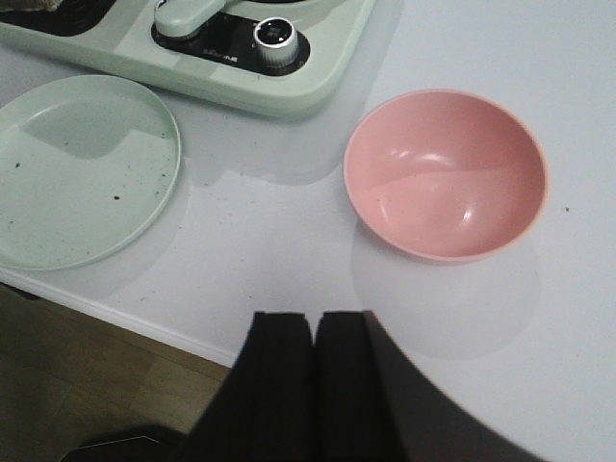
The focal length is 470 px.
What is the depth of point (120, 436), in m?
1.02
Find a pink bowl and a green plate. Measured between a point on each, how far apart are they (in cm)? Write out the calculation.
Pink bowl: at (446, 177), depth ≈ 37.3 cm
Green plate: at (90, 141), depth ≈ 41.4 cm
Difference across the image ≈ 29.8 cm
Depth difference = 41.4 - 37.3 = 4.1 cm
Straight-line distance = √(difference across the image² + depth difference²) = √(29.8² + 4.1²) = 30.1 cm
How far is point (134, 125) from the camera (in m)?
0.42
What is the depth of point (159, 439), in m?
0.98
